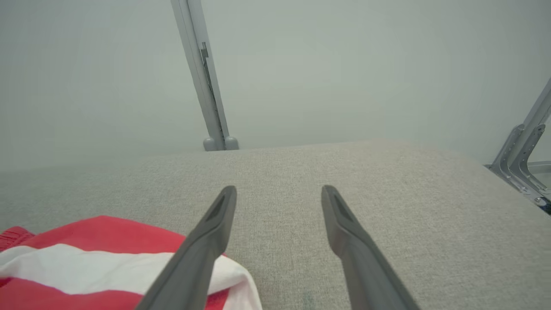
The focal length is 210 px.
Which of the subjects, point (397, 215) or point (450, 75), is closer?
point (397, 215)

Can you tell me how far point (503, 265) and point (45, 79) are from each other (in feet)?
3.287

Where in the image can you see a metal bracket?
[522, 159]

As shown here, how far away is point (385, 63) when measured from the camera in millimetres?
559

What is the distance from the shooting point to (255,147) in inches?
28.12

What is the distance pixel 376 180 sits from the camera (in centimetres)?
27.6

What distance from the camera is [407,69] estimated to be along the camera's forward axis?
1.854 feet

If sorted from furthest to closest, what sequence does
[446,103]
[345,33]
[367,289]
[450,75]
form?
1. [446,103]
2. [450,75]
3. [345,33]
4. [367,289]

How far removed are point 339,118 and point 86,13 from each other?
2.331 feet

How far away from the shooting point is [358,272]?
6.8 centimetres

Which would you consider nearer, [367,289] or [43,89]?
[367,289]

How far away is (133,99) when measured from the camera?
2.021 ft

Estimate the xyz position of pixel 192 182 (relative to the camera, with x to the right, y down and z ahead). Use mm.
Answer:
(-113, 15, 293)

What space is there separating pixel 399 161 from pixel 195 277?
330mm

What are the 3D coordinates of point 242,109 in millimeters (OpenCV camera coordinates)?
(-99, -186, 638)

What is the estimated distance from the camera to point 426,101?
61.7cm

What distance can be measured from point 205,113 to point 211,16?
250 millimetres

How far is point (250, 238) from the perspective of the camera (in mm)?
209

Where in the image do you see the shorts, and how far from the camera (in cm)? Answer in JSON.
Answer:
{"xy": [86, 258], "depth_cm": 16.0}
